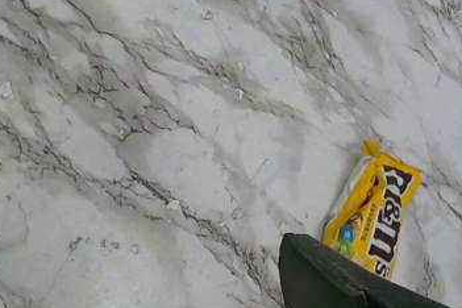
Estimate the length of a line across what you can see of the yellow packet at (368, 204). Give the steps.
True size ≈ 4.5 cm
Opposite edges: (341, 193), (403, 219)
Apparent size = √((403 - 341)² + (219 - 193)²) = 67 px
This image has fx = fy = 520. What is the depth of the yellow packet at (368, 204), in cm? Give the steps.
Depth = focal length × true size / apparent size = 520 × 4.5 / 67 = 34.9 cm
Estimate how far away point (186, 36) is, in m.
0.346
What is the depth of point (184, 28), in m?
0.347
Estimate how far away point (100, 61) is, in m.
0.326
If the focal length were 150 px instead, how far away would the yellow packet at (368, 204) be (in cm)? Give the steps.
Depth = focal length × true size / apparent size = 150 × 4.5 / 67 = 10.1 cm
